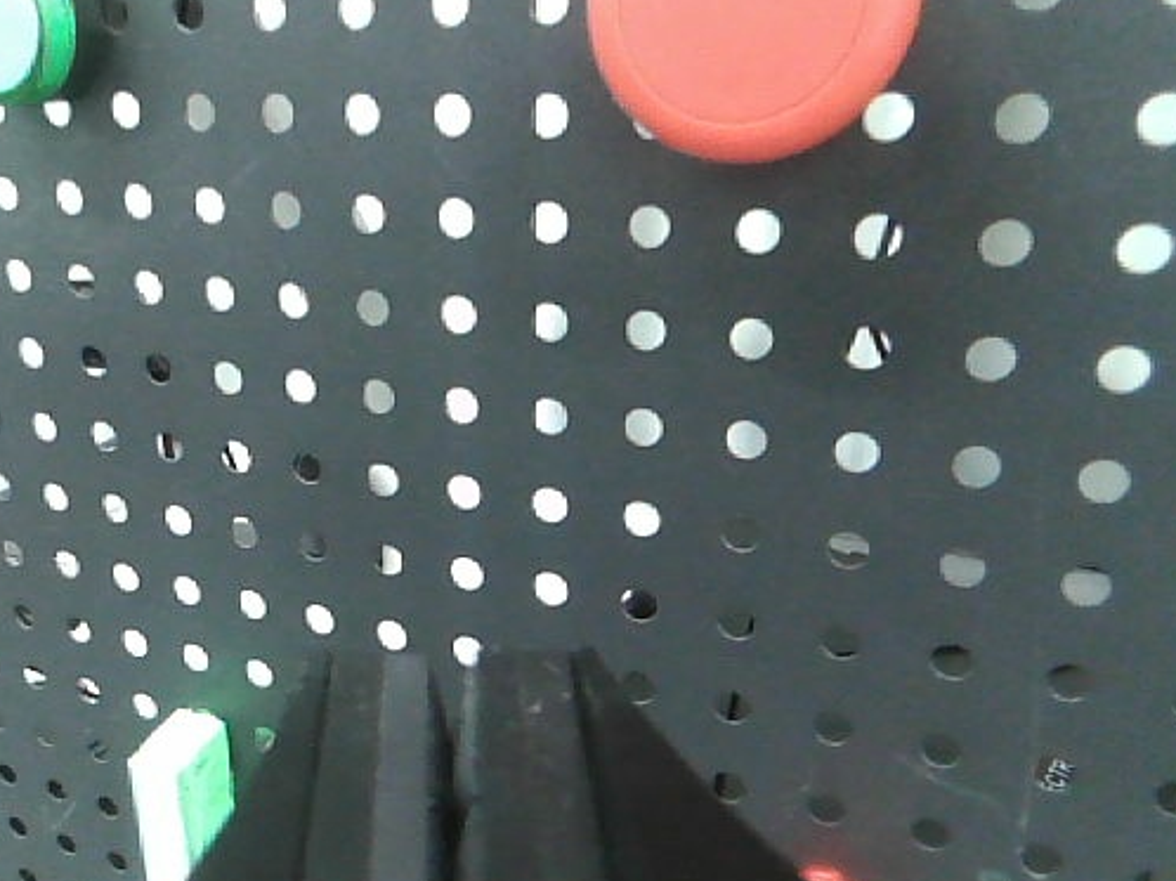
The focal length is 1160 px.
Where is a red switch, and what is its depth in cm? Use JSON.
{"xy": [754, 20], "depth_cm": 14.6}
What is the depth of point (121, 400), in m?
0.238
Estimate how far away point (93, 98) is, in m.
0.218
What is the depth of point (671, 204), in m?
0.178
